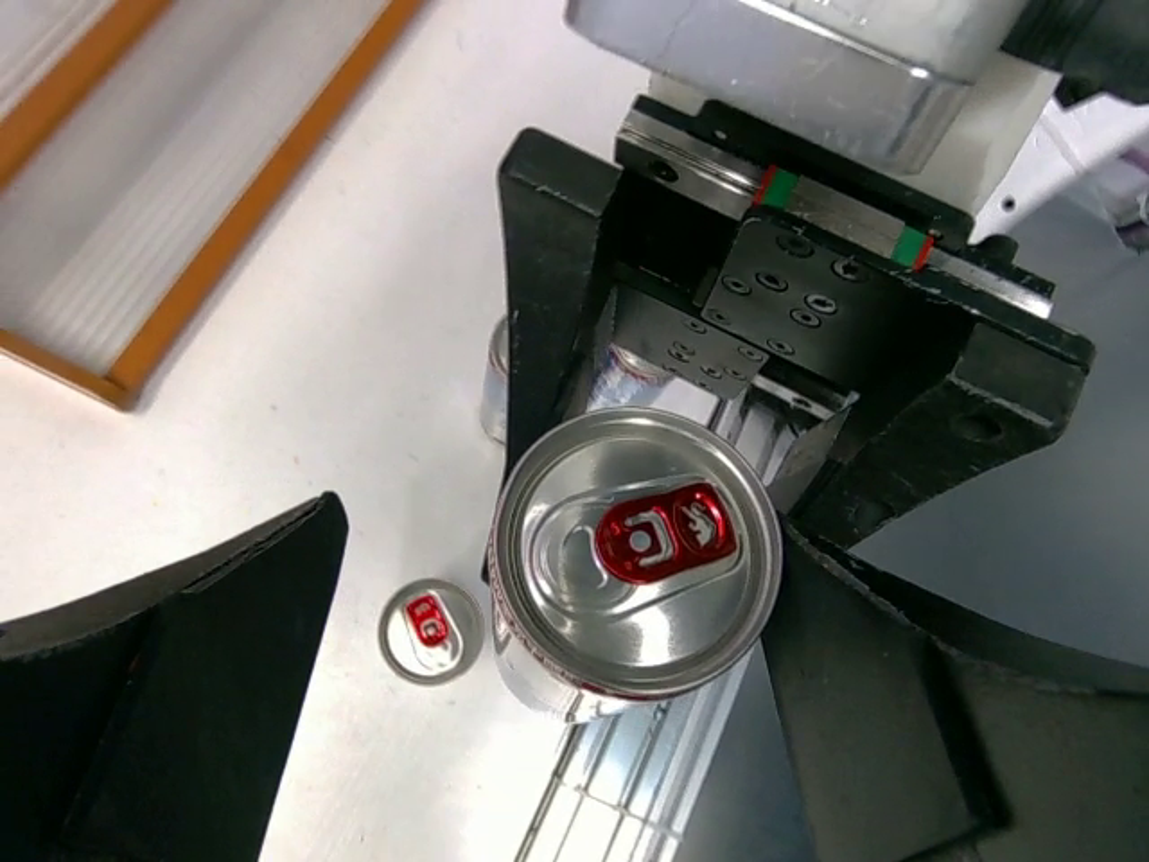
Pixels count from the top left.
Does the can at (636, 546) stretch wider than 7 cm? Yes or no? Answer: no
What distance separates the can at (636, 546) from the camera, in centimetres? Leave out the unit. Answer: 12.3
